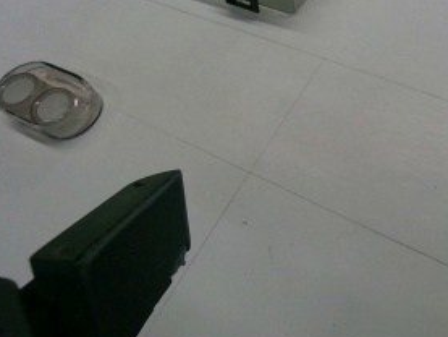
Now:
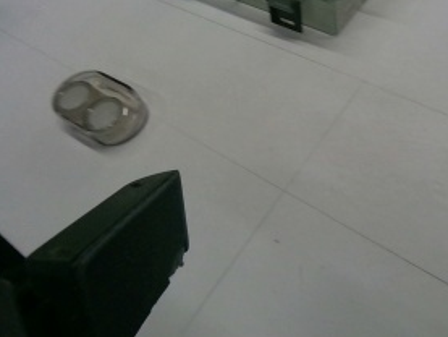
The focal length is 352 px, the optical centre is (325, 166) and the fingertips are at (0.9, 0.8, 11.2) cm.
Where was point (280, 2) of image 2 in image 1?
out of view
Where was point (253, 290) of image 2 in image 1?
[223, 273]
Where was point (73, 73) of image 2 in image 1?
[16, 65]
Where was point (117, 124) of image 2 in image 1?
[69, 116]
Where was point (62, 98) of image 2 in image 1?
[4, 91]
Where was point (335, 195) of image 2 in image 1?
[301, 173]
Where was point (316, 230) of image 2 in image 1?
[284, 209]
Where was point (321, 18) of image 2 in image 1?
out of view
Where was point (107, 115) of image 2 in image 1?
[57, 108]
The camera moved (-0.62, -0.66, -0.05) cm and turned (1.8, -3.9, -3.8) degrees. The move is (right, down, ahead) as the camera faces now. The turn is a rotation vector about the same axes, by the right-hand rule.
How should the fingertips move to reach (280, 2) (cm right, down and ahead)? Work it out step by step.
Match in image 1: out of view, so can't triangulate
Depth by eye ≈ 24.3 cm
Right of the camera = (x − centre x) × depth ÷ focal length = (280 − 325) × 24.3 ÷ 352 = -3.1 cm
Down from the camera = (y − centre y) × depth ÷ focal length = (2 − 166) × 24.3 ÷ 352 = -11.3 cm
Offset = (right, down, depth) − fingertips = (-3.1, -11.3, 24.3) − (0.9, 0.8, 11.2) = (-4.0, -12.1, 13.1) cm
Between the fingers? no
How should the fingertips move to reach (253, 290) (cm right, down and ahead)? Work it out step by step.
Match in image 1: (223, 273)
Lens distortion: small
Without the rotation = (223, 273) rotated by (-1.8, 3.9, 3.8) degrees = (241, 277)
Parallax in y = 277 − 290 = -13 px
Pixels from centre = 277 − 166 = 111 px
Depth = (focal length × move down − pixels from centre × move ahead) ÷ parallax = (352 × (-0.66) − 111 × (-0.05)) ÷ (-13) = (-232.32 − (-5.55)) ÷ (-13) = -226.77 ÷ (-13) = 17.4 cm
Right of the camera = (x − centre x) × depth ÷ focal length = (253 − 325) × 17.4 ÷ 352 = -3.6 cm
Down from the camera = (y − centre y) × depth ÷ focal length = (290 − 166) × 17.4 ÷ 352 = 6.1 cm
Offset = (right, down, depth) − fingertips = (-3.6, 6.1, 17.4) − (0.9, 0.8, 11.2) = (-4.5, 5.3, 6.2) cm
Between the fingers? no
